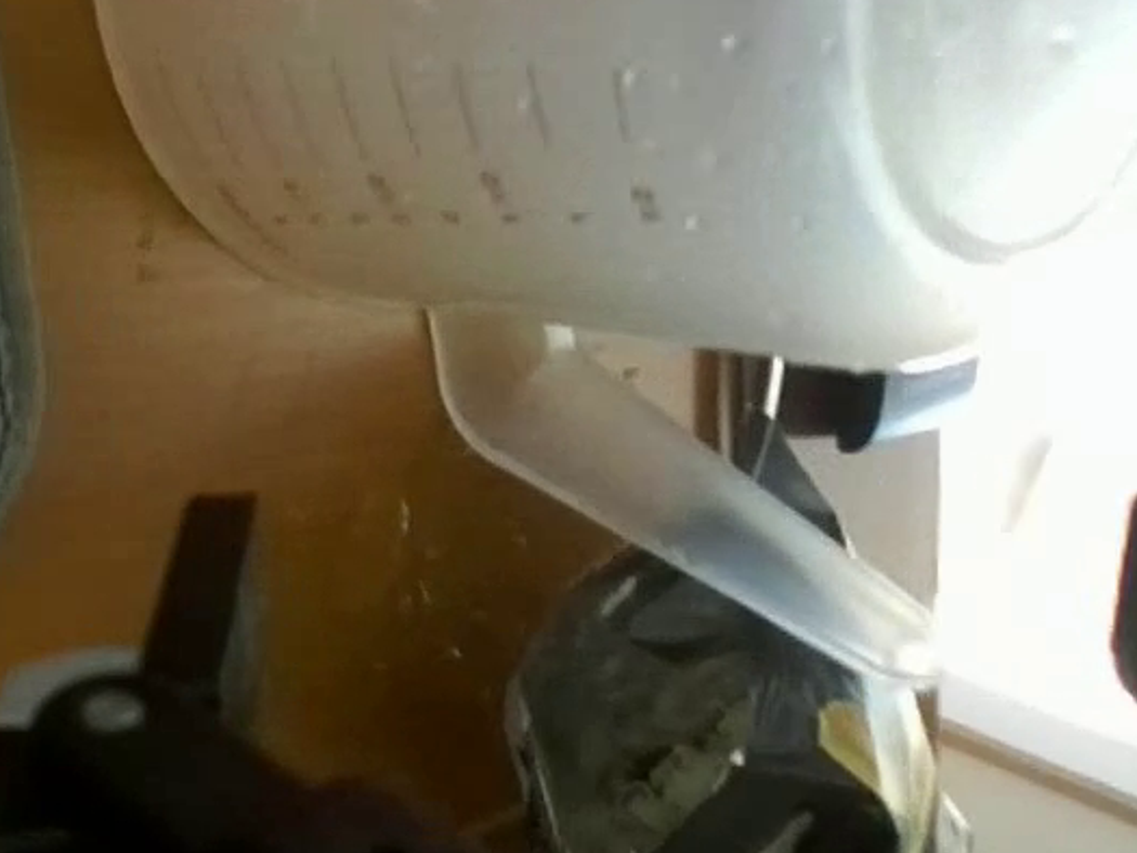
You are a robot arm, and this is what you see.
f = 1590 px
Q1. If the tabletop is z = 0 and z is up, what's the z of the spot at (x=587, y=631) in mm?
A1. 42 millimetres

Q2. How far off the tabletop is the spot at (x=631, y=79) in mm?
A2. 99 millimetres

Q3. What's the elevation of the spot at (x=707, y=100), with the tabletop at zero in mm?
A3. 108 millimetres

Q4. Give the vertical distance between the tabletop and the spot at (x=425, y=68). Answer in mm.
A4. 69 millimetres

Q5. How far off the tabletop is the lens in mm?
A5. 233 millimetres

